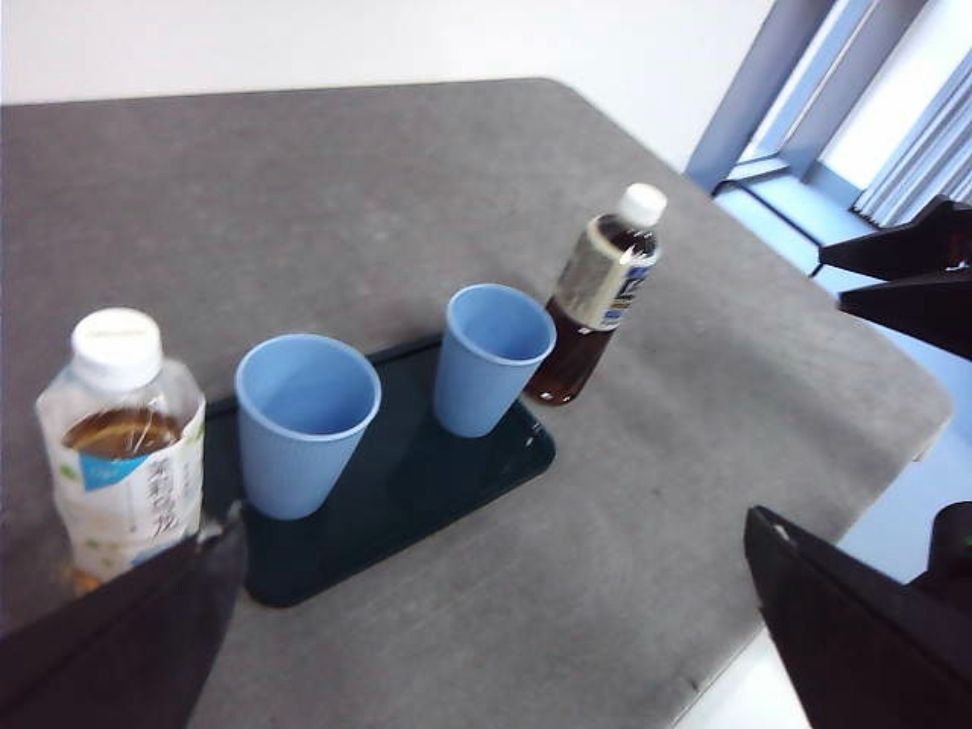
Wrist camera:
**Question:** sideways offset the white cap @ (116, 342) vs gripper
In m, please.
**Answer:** Close to 0.152 m left.

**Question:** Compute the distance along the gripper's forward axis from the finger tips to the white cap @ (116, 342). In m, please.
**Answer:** Around 0.155 m forward.

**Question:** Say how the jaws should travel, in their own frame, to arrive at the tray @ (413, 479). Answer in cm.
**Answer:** Go 6.6 cm left, 20.0 cm down and 36.7 cm forward.

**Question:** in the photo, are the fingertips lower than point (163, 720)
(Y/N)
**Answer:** N.

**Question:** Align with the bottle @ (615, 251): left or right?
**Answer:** Right.

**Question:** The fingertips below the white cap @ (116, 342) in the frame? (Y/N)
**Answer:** Y.

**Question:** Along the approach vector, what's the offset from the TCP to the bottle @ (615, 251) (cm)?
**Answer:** 41.3 cm in the pointing direction.

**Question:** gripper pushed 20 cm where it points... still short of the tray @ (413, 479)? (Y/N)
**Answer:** Y

